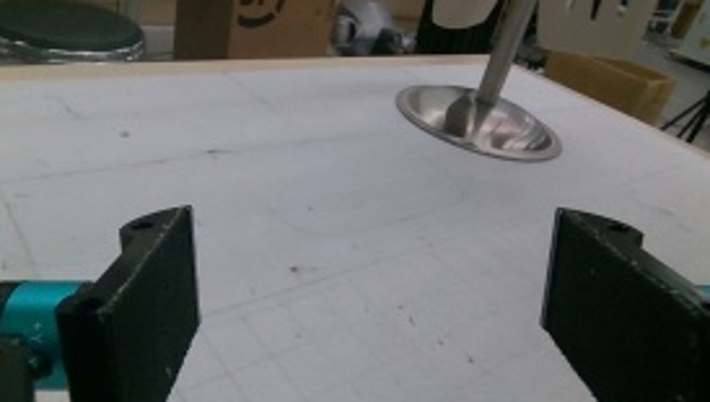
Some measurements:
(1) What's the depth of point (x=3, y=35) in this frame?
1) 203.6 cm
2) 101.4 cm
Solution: 2)
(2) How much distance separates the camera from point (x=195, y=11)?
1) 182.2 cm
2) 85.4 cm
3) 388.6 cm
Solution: 1)
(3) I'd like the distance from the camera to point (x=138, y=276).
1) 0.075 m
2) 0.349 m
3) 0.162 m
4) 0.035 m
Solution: 1)
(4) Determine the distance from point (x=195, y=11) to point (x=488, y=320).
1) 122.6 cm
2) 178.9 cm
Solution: 2)
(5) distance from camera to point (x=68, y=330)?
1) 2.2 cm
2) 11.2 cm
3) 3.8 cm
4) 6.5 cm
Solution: 4)
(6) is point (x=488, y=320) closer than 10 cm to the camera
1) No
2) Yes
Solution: 1)
